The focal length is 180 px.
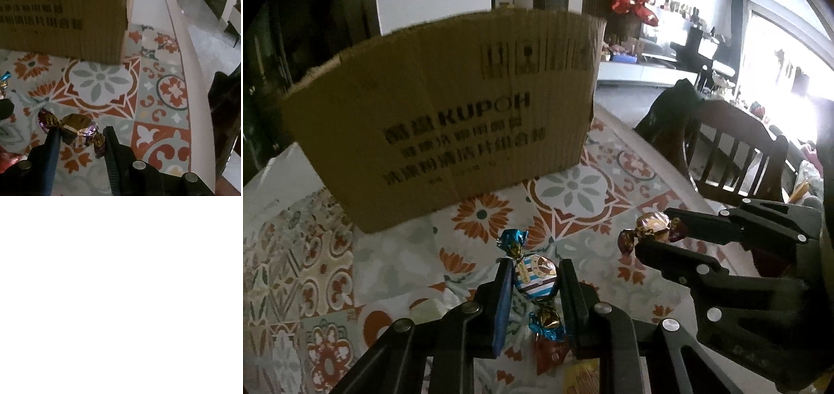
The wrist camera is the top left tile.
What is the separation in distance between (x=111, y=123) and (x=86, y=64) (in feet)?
0.280

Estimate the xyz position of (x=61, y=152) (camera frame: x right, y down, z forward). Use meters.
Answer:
(-0.050, 0.049, 0.146)

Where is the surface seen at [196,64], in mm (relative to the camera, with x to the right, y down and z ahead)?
(113, -45, 241)

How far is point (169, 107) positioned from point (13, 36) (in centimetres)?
21.3

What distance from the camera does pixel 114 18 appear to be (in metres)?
0.162

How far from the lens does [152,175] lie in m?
0.074

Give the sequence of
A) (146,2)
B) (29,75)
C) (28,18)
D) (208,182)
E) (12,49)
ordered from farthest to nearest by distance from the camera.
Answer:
(146,2)
(12,49)
(29,75)
(28,18)
(208,182)

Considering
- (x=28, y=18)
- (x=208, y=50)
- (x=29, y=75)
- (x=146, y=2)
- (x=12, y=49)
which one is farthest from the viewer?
(x=208, y=50)

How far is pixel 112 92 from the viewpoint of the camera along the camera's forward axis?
19.4 cm

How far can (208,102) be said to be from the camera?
201mm

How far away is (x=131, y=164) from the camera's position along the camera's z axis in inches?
3.20

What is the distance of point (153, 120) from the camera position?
17.9cm

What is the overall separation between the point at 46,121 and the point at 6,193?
0.220 ft

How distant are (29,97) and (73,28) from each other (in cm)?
8.9

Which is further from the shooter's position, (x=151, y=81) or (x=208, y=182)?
(x=151, y=81)

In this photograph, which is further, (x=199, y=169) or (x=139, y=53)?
(x=139, y=53)

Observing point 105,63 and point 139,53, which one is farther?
point 139,53

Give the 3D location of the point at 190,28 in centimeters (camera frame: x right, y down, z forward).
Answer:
(84.2, -76.0, 183.2)

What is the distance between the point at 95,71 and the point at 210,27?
2291 mm

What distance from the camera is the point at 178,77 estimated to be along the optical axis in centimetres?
22.3

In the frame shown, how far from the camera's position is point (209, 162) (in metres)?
0.155

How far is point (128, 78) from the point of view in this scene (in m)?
0.210

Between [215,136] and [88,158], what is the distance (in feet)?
0.706
